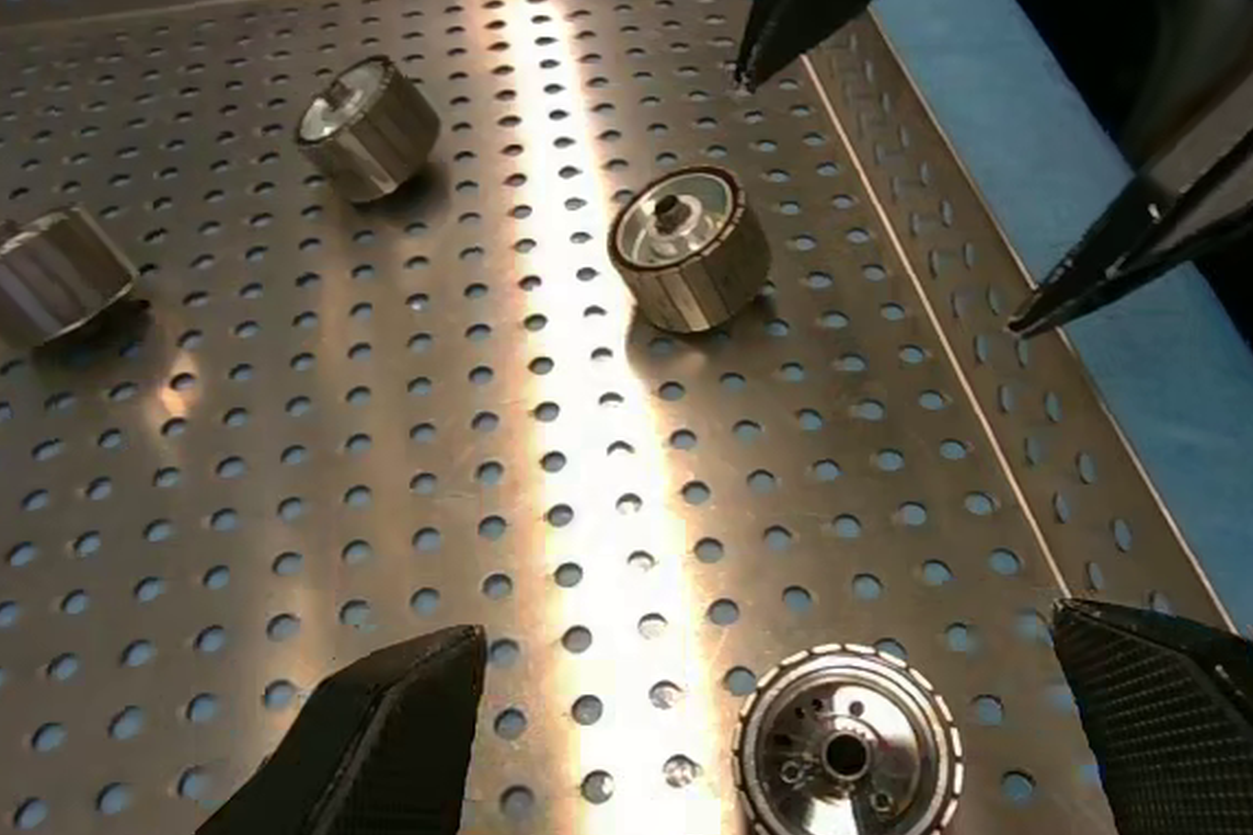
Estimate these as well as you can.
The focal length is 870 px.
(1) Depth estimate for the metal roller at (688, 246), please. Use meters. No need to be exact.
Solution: About 0.20 meters.
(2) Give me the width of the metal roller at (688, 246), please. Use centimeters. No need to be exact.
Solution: About 3 centimeters.
